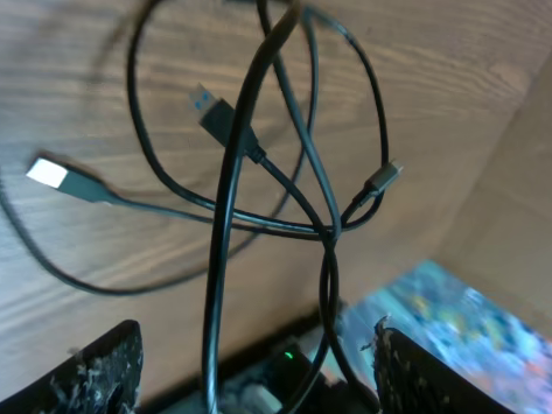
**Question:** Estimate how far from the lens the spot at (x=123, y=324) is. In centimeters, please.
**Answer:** 8.7 cm from the camera.

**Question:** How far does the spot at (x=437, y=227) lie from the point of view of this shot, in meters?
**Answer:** Somewhere near 0.791 m.

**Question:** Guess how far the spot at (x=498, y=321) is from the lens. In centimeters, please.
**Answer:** Roughly 84.7 cm from the viewpoint.

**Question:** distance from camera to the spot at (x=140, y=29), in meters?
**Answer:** About 0.187 m from the camera.

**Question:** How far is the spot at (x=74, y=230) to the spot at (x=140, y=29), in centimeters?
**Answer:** Looks like 12.0 cm.

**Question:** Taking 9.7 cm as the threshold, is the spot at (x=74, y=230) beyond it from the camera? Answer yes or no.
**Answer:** yes

